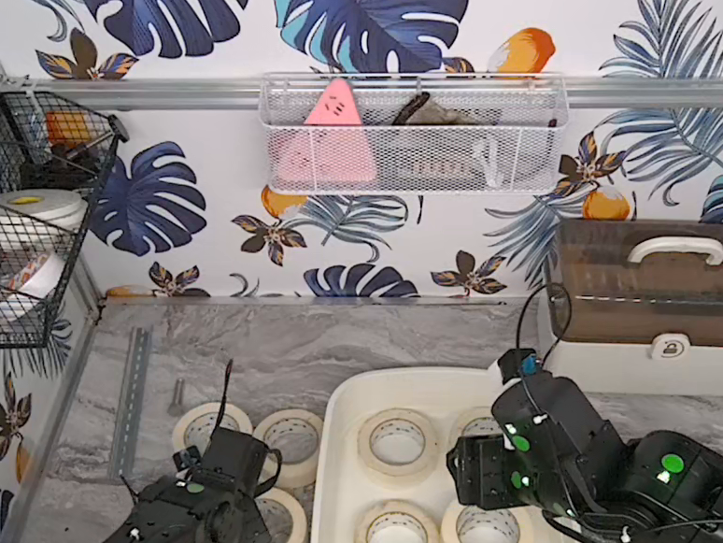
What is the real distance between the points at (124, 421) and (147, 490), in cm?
48.0
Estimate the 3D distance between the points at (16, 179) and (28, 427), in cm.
37.4
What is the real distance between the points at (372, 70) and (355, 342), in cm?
43.1
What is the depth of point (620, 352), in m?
1.010
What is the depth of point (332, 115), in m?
0.902
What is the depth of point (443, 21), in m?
0.886
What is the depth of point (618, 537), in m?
0.505
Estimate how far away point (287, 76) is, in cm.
93.8
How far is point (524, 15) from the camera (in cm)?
88.7
